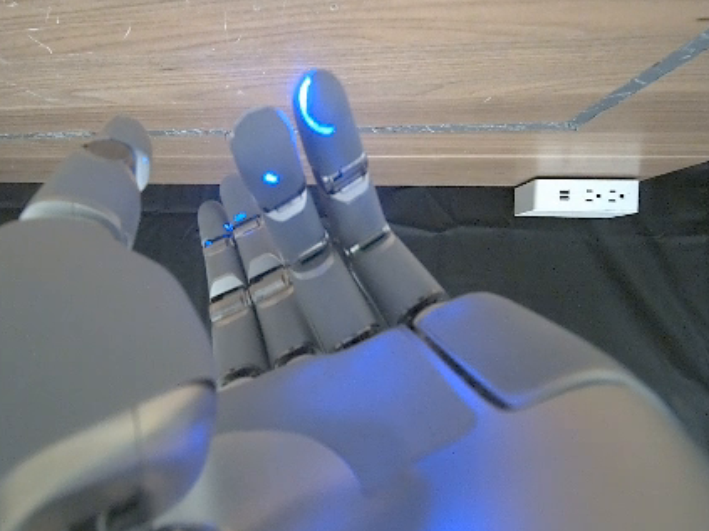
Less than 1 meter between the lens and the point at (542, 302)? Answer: Yes
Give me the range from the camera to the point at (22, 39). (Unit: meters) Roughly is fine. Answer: 0.22 meters
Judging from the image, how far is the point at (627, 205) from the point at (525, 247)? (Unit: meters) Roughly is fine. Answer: 0.14 meters
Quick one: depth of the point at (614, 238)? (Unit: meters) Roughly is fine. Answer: 0.67 meters
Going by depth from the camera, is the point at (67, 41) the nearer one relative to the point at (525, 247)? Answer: Yes
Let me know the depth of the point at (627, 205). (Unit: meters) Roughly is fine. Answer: 0.62 meters
